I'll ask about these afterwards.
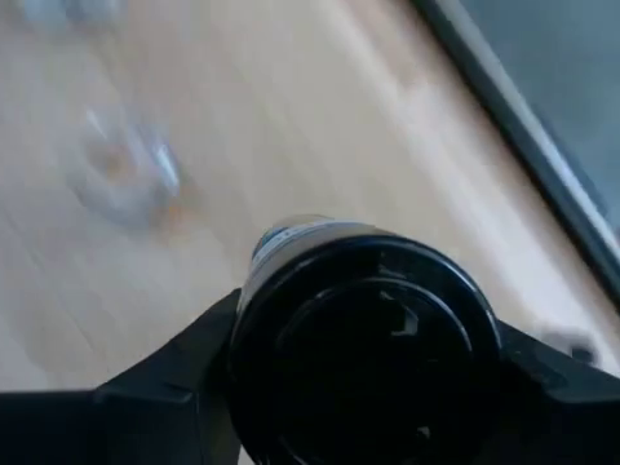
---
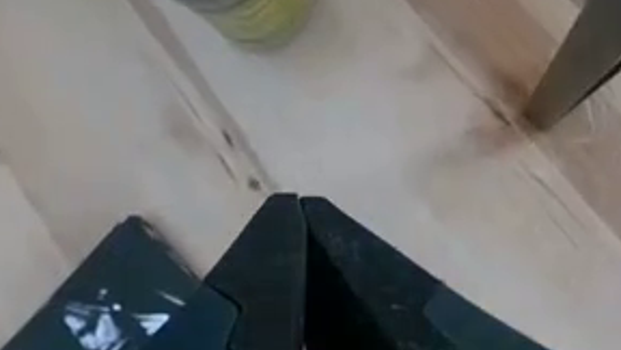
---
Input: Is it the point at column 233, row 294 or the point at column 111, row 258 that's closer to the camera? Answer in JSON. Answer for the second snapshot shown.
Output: {"estimate": "point at column 233, row 294"}
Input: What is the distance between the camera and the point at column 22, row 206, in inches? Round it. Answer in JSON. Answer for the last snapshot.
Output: {"estimate_in": 12}
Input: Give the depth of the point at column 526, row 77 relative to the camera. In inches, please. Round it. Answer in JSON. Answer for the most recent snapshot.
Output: {"estimate_in": 10}
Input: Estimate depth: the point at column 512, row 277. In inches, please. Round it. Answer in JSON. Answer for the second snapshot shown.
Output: {"estimate_in": 10}
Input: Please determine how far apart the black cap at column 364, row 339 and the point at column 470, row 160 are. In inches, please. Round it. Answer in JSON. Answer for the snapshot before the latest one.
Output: {"estimate_in": 15}
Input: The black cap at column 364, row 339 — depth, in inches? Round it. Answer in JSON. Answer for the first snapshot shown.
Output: {"estimate_in": 3}
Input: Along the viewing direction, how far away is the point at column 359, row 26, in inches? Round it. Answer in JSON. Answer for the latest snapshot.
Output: {"estimate_in": 11}
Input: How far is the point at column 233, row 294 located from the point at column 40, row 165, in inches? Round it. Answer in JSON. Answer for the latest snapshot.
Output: {"estimate_in": 10}
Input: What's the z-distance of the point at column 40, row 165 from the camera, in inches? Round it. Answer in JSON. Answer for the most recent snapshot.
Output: {"estimate_in": 12}
